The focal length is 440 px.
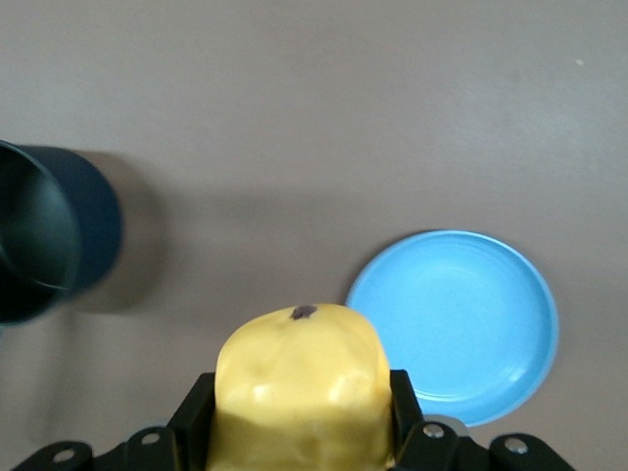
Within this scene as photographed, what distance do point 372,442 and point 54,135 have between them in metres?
0.468

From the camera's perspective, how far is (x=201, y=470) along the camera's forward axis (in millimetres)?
131

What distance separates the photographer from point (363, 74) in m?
0.400

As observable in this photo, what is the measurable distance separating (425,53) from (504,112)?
0.090 meters

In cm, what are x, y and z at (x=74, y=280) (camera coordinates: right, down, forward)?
(-21.7, 4.1, 40.1)

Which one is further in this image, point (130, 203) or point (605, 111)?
point (130, 203)

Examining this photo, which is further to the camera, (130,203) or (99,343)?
(99,343)

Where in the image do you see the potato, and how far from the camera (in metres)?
(303, 386), 0.118 metres

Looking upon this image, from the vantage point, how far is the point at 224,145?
431 millimetres

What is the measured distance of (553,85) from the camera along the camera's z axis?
14.83 inches

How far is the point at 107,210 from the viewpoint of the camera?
0.435 metres

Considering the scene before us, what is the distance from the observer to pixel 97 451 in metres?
0.512

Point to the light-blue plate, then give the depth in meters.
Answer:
[464, 320], 0.414 meters

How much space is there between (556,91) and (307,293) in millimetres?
300

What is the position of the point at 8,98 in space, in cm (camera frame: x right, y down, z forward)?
(-31.5, -14.2, 45.6)

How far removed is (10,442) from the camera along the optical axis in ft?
1.735

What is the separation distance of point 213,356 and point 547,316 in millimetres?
338

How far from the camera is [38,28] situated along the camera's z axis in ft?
1.439
